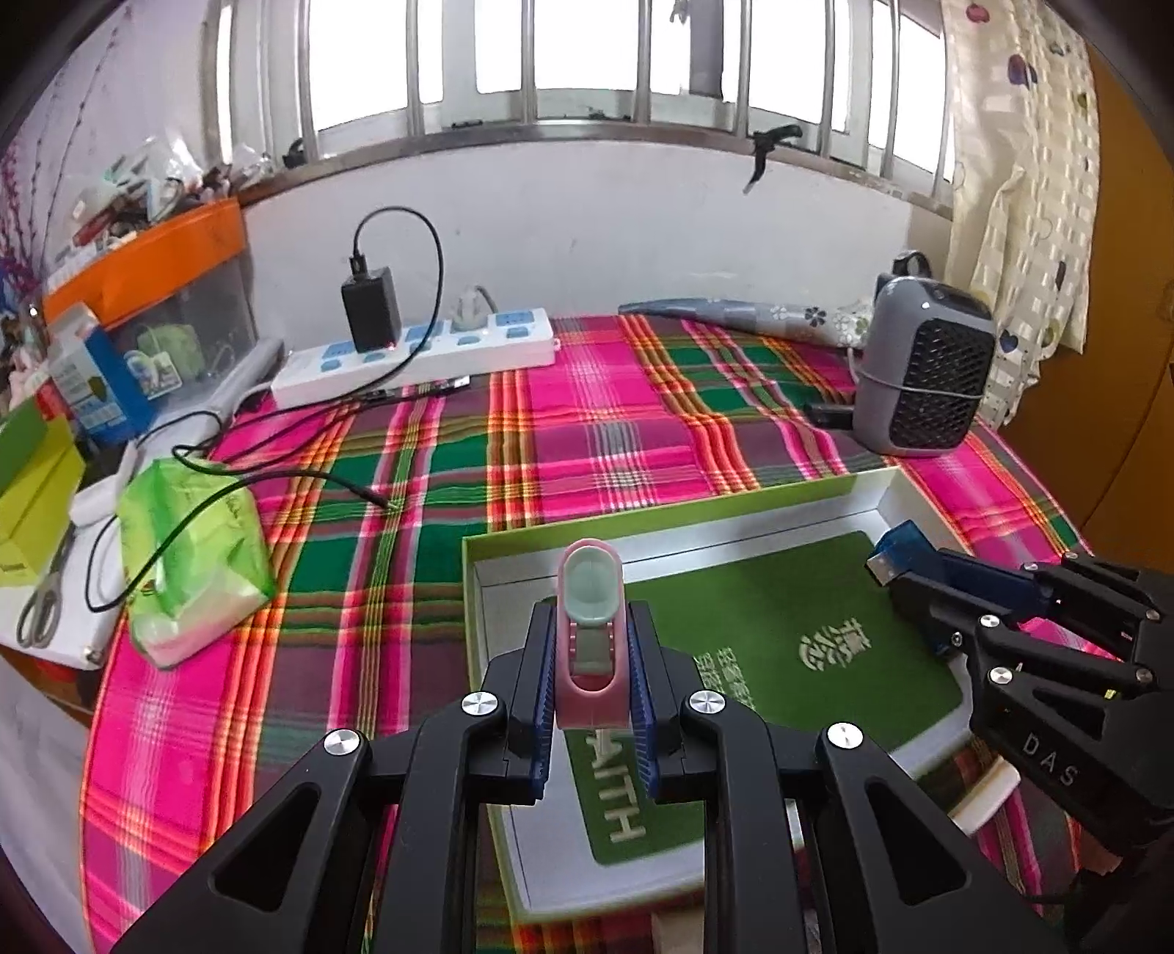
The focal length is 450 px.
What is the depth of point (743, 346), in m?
0.403
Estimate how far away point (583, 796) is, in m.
0.136
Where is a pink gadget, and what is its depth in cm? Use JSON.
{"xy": [593, 607], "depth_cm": 10.9}
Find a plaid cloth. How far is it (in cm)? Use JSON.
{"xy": [646, 412], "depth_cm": 31.3}
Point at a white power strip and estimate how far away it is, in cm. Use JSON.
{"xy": [515, 339], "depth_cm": 34.7}
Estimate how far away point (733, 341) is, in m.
0.411
